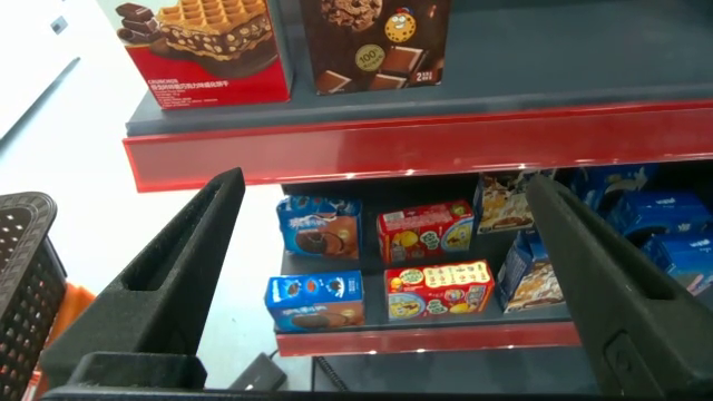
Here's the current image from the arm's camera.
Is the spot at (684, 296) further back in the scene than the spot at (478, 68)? no
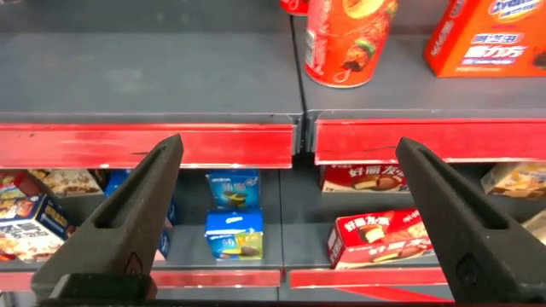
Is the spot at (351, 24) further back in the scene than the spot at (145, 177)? yes
